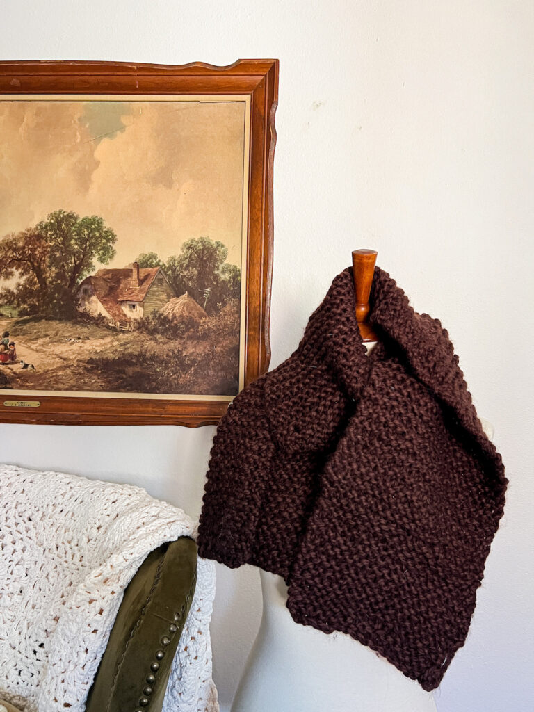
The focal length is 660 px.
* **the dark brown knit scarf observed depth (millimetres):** 886
